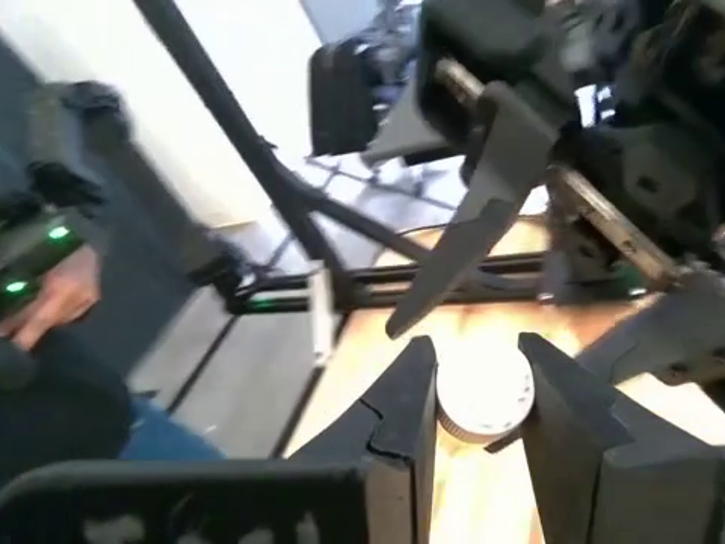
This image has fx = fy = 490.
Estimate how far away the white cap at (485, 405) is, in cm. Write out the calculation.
True size ~ 1.4 cm
Opposite edges: (482, 359), (489, 441)
Apparent size = sqrt((489 - 482)**2 + (441 - 359)**2) = 82 px
Distance from the camera = focal length * true size / apparent size = 490 * 1.4 / 82 = 8.4 cm
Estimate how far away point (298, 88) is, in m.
2.972
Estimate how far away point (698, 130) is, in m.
0.150
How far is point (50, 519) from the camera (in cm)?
3.6
